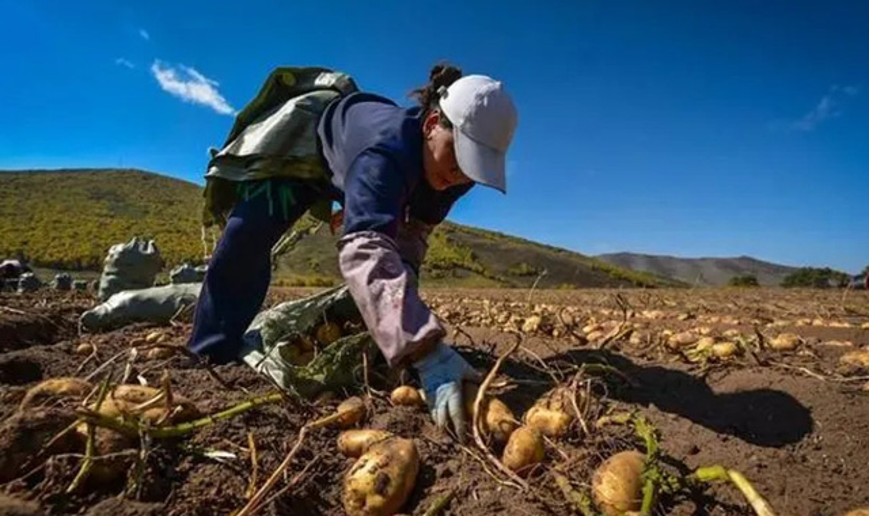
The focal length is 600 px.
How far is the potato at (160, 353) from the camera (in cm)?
263.6
